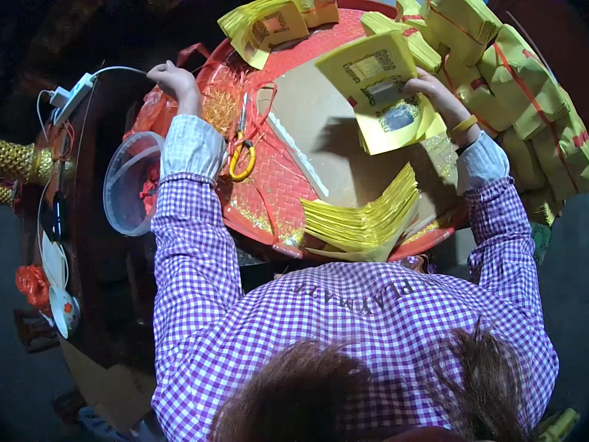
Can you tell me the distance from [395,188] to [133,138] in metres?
0.530

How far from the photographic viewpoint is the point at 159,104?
41.1 centimetres

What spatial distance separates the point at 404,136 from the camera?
29.4 centimetres

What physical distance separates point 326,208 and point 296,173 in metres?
0.177

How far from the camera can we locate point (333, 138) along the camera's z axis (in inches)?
16.93

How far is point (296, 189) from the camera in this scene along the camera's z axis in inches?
17.88

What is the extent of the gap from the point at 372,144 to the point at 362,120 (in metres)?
0.048

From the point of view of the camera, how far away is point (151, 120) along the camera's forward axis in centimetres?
41.4

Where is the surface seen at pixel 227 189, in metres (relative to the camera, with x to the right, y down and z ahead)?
(-0.140, -0.067, 0.461)

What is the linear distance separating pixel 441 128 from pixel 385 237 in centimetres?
18.5

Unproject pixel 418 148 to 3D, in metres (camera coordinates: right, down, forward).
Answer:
(0.257, -0.148, 0.403)

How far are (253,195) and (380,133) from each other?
0.279 m

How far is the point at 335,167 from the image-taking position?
0.429m

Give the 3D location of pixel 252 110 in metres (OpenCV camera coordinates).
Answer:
(-0.095, -0.255, 0.474)

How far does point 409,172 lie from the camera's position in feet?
0.933

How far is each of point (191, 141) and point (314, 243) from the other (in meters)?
0.286

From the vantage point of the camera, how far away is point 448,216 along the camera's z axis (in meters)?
0.382

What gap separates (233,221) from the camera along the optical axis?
419 millimetres
